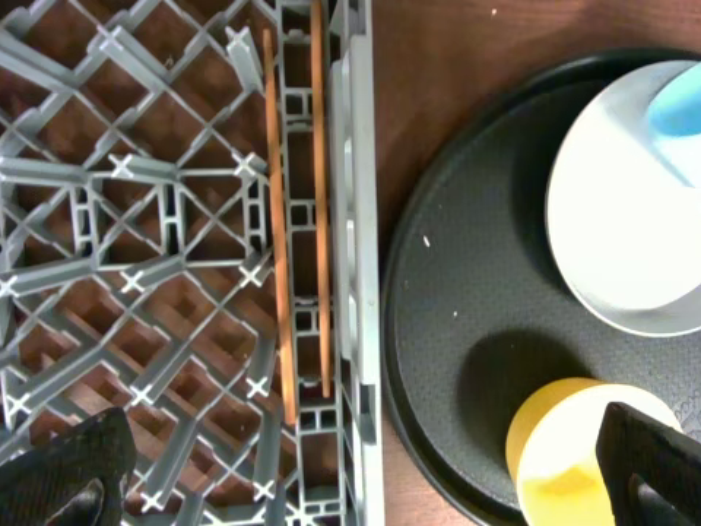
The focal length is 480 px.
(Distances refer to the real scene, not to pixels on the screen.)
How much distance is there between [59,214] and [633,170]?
379 millimetres

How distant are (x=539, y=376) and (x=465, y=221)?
0.420 ft

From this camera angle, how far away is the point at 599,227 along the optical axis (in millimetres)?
329

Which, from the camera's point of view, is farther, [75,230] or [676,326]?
[676,326]

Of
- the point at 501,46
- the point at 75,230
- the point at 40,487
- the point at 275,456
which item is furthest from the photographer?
the point at 501,46

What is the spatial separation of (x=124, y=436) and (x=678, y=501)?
0.099 metres

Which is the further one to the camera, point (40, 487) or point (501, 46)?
point (501, 46)

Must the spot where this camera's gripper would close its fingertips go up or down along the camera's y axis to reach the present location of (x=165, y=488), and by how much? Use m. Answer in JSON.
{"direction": "down", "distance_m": 0.081}

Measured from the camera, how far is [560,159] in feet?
1.006

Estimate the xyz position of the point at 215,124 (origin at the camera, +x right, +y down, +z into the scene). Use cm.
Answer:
(-8.0, -8.2, 28.4)

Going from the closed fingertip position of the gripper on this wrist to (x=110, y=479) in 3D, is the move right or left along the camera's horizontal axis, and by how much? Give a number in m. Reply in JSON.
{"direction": "left", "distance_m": 0.047}

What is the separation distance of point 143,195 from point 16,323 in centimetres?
11.3

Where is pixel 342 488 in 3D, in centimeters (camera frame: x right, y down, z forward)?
(-0.5, 15.4, 32.4)

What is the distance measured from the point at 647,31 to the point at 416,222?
0.215 metres

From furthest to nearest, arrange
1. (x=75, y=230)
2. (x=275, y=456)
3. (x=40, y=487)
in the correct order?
(x=75, y=230) > (x=275, y=456) > (x=40, y=487)

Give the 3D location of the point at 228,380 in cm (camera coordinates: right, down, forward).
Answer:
(-8.1, 7.8, 31.9)

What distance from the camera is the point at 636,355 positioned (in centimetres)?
34.7

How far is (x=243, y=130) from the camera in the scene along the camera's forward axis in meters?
0.298

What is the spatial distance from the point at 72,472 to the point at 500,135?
0.306 metres

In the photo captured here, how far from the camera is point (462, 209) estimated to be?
321 mm

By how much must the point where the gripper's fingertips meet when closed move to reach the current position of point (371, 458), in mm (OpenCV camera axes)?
(8, 61, 136)

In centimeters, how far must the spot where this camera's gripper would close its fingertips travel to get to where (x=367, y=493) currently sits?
16.1

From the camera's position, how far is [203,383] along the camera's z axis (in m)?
0.319

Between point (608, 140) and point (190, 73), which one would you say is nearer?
point (190, 73)

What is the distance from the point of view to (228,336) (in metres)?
0.318

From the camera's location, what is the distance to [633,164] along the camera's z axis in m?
0.326

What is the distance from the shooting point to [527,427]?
12.20 inches
